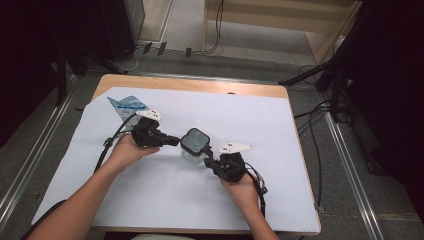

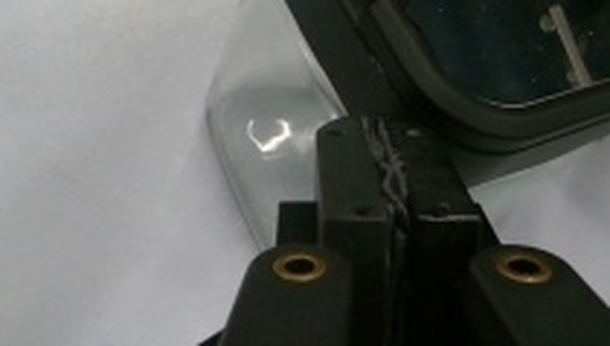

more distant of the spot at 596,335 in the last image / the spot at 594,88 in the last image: spot at 594,88 in the last image
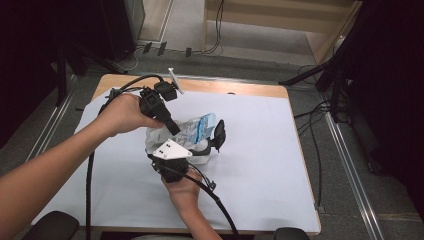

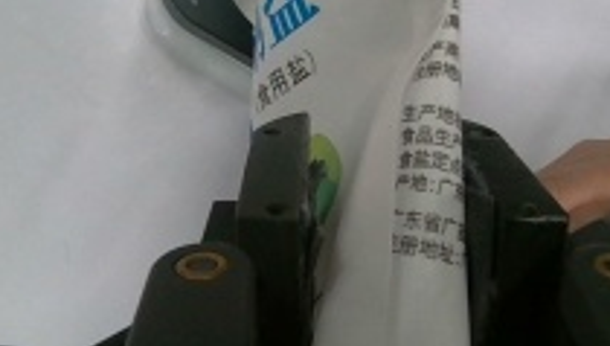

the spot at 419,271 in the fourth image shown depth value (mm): 82
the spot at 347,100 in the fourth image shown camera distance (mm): 105
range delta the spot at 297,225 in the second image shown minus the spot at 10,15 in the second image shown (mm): -88
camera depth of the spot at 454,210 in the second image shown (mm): 78
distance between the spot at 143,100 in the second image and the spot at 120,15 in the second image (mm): 32
